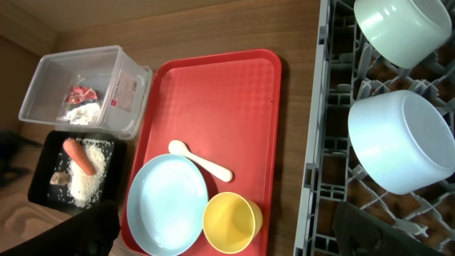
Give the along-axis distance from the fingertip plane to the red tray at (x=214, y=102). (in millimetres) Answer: 376 mm
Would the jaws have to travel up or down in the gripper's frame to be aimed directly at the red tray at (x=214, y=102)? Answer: down
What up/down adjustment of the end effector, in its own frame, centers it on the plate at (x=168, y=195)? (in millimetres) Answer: down: 237 mm
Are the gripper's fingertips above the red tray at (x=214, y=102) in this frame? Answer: no
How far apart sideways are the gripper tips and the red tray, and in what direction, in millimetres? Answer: left: 25 mm
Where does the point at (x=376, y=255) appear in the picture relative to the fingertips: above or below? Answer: below
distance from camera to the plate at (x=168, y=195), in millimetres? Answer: 452 mm
